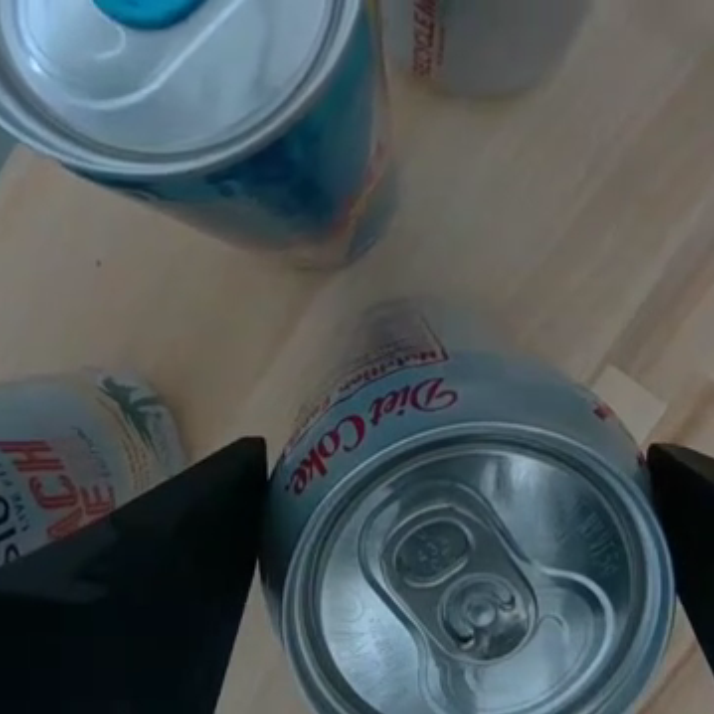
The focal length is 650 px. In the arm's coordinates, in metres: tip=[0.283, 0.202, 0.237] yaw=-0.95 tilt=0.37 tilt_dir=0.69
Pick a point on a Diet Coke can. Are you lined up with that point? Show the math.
Diet Coke can: at (462, 577)
Going straight down, the gripper lands at: (475, 476)
Error right in the image: about -0.003 m
Error up in the image: about -0.010 m
Image right, in the arm's axes = (cos(yaw), sin(yaw)) = (cos(-0.95), sin(-0.95)) = (0.582, -0.813)
Image up, in the arm's axes = (-sin(yaw), cos(yaw)) = (0.813, 0.582)
Move = error right * image right + error up * image up = -0.003 * (0.582, -0.813) + (-0.010) * (0.813, 0.582) = (-0.010, -0.003) m
New position = tip + move = (0.283, 0.202) + (-0.010, -0.003) = (0.273, 0.199) m
Length of the move = sqrt((-0.010)^2 + (-0.003)^2) = 0.010 m
Lined up (within 0.02 m)? 0.010 < 0.02, so yes
